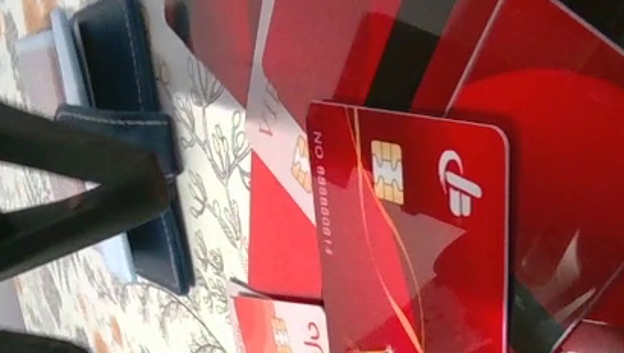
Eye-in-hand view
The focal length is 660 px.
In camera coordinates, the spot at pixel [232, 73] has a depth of 0.174 meters.
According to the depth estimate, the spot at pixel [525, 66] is 0.093 meters from the camera.
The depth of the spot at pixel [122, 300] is 0.328 meters.
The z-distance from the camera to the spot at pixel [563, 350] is 0.095 meters.
